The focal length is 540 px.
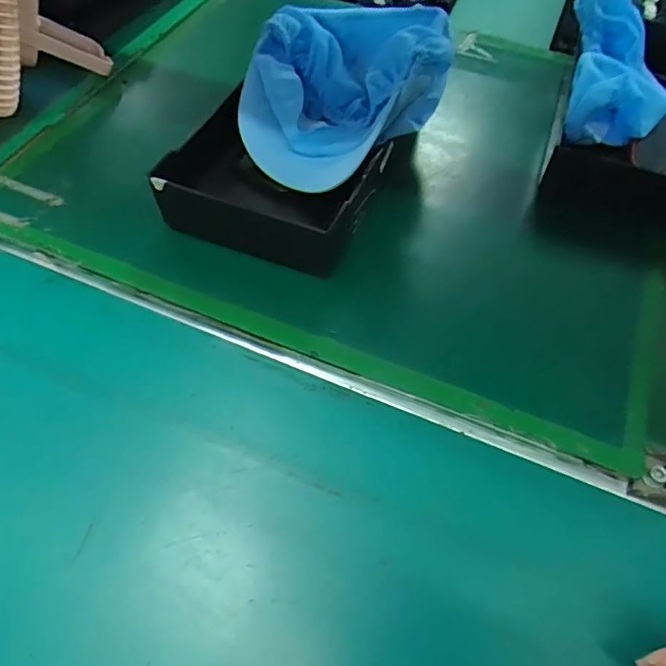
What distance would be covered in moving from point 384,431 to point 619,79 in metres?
0.370

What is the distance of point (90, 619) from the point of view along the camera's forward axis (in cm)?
34.8

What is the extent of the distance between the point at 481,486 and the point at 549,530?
51 millimetres

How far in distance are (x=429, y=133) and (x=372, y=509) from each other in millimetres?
389

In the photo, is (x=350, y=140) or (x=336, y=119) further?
(x=336, y=119)

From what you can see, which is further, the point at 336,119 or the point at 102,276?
the point at 336,119

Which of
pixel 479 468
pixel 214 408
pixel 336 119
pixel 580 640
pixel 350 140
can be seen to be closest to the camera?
pixel 580 640

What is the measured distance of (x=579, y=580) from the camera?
334 mm

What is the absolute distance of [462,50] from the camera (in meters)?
0.635

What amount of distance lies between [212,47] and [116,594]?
57.0 centimetres

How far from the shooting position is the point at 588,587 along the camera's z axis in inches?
13.06

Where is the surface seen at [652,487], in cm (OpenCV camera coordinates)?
(21.6, 10.5, 35.8)

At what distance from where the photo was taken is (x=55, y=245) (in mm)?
471

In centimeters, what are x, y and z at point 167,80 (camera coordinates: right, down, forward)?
(-18.2, -27.9, 60.8)

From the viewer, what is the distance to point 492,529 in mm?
351

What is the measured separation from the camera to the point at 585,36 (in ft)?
1.793

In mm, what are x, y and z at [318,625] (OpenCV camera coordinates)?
(-9, 181, 336)

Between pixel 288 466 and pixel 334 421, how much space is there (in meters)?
0.046

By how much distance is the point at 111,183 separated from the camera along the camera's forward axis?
524 mm

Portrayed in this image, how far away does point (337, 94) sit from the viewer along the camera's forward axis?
20.13 inches

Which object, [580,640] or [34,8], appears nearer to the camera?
[580,640]

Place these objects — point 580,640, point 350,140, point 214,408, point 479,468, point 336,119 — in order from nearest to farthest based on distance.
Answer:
point 580,640, point 479,468, point 214,408, point 350,140, point 336,119

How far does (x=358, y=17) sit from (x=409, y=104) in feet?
0.488
